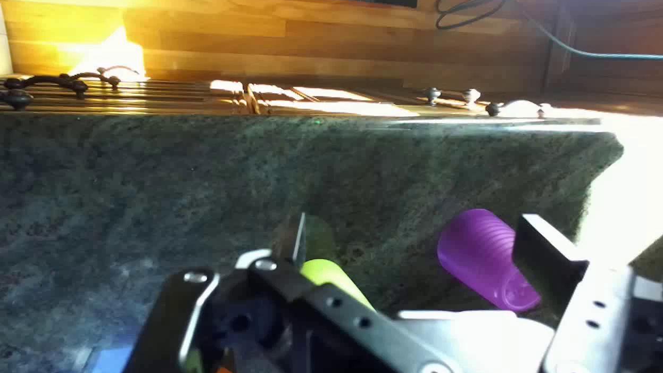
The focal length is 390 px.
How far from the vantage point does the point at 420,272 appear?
1.315 ft

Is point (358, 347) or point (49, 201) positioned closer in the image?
point (358, 347)

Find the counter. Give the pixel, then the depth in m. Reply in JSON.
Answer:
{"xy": [177, 196], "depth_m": 0.323}

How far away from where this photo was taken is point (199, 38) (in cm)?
107.5

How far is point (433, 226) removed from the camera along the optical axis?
38.7 cm

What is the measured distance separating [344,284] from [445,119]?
0.582ft

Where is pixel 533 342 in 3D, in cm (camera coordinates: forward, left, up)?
(8.7, -4.5, -3.5)

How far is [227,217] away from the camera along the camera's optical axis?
0.34m

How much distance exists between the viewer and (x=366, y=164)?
351 millimetres

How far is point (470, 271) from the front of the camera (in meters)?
0.36

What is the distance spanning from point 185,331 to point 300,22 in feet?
3.75

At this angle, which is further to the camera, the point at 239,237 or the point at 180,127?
the point at 239,237

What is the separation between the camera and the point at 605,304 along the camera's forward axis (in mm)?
92

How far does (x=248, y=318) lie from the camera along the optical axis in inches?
4.54

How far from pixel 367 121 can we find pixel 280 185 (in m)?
0.10

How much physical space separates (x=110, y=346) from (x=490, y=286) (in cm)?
33.9

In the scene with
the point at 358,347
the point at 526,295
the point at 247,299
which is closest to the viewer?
the point at 358,347

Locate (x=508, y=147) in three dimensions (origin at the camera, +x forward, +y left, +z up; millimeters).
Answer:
(378, -172, 38)
